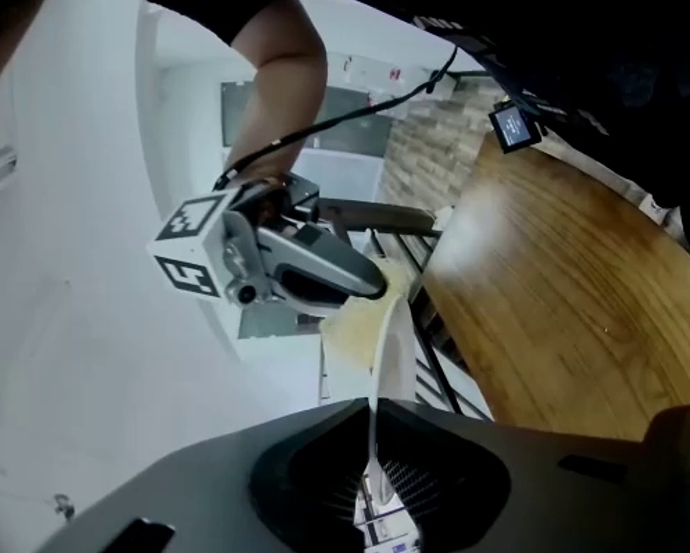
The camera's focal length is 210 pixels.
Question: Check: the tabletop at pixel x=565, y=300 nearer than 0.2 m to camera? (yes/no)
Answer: No

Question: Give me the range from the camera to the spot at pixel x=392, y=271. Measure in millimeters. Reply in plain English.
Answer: In this image, the depth of the spot at pixel x=392, y=271 is roughly 166 mm.

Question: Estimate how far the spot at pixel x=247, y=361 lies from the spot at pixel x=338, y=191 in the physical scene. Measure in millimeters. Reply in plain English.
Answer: The segment joining the spot at pixel x=338, y=191 and the spot at pixel x=247, y=361 has a length of 2917 mm.

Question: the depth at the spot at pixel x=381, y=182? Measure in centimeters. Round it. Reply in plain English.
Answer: In camera coordinates, the spot at pixel x=381, y=182 has a depth of 301 cm.

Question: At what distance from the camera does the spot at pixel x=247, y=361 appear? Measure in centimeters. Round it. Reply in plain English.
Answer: The spot at pixel x=247, y=361 has a depth from the camera of 296 cm.

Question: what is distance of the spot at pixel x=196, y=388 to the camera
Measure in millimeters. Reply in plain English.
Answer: From the viewpoint of this photo, the spot at pixel x=196, y=388 is 2461 mm away.

